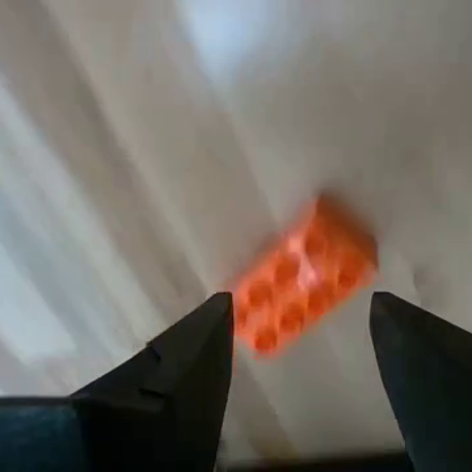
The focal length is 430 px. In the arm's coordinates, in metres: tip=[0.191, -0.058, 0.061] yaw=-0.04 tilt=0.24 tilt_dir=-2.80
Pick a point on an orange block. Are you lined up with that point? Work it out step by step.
Orange block: at (306, 274)
Spot straight below the gripper: (322, 229)
Gap right in the image: about -0.004 m
Gap up in the image: about -0.018 m
Image right, in the arm's axes = (cos(yaw), sin(yaw)) = (cos(-0.04), sin(-0.04)) = (0.999, -0.040)
Image up, in the arm's axes = (-sin(yaw), cos(yaw)) = (0.040, 0.999)
Move = gap right * image right + gap up * image up = -0.004 * (0.999, -0.040) + (-0.018) * (0.040, 0.999) = (-0.005, -0.018) m
Goal = tip + move = (0.191, -0.058) + (-0.005, -0.018) = (0.186, -0.076) m
Length of the move = sqrt((-0.005)^2 + (-0.018)^2) = 0.019 m
Lined up (within 0.02 m)? 0.019 < 0.02, so yes
